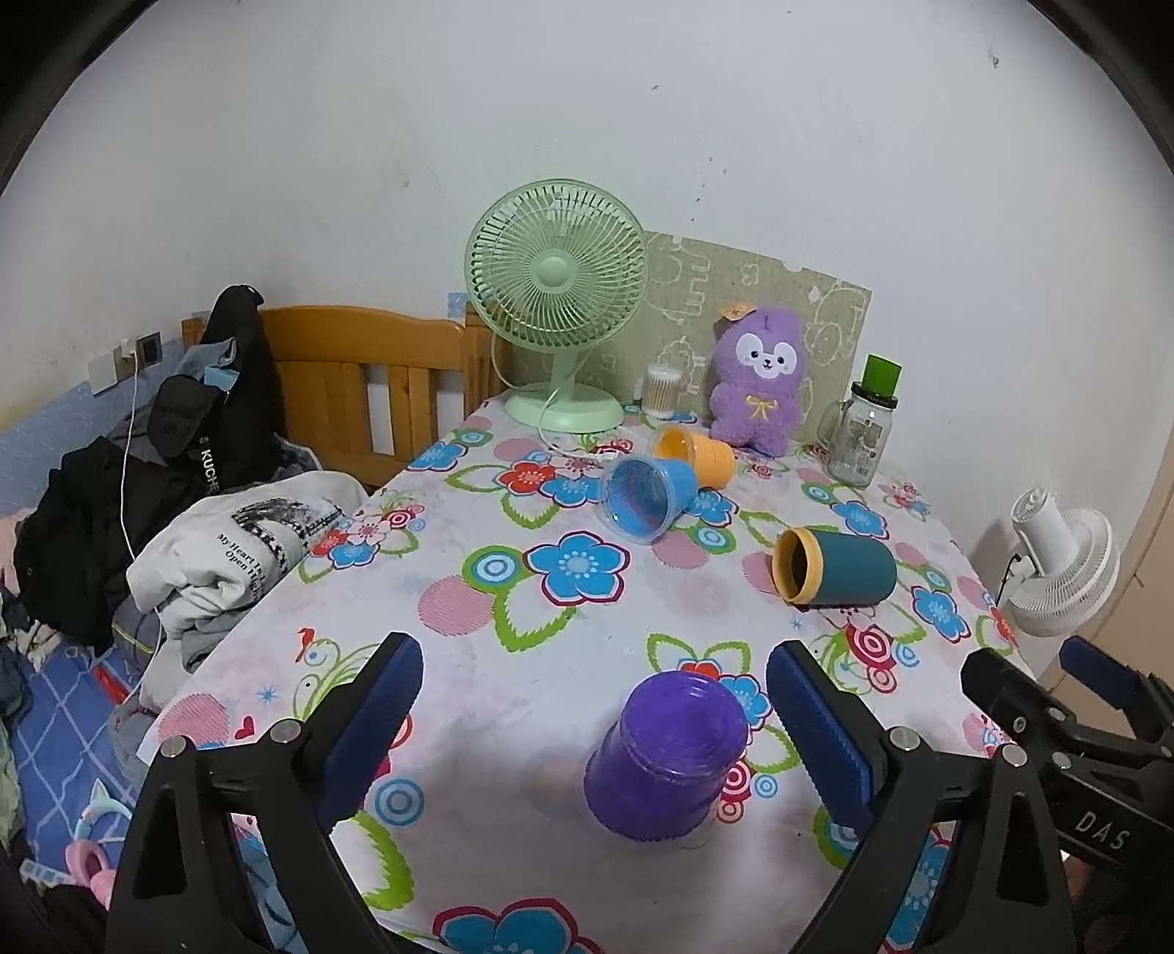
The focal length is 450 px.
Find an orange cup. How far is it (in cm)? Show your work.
Location: (711, 459)
Edges: (653, 440), (733, 472)
Span in pixels = √((733 − 653)² + (472 − 440)²) = 86 px
True span ≈ 9.7 cm
Distance from the camera = focal length × true span / span in pixels = 450 × 9.7 / 86 = 50.8 cm
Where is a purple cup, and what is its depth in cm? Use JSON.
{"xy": [654, 780], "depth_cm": 15.3}
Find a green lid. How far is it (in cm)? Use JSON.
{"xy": [882, 372], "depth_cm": 49.6}
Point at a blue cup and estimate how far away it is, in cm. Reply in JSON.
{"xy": [646, 492], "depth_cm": 43.1}
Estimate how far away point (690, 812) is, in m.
0.17
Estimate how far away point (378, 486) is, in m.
0.89
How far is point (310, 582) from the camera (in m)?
0.30
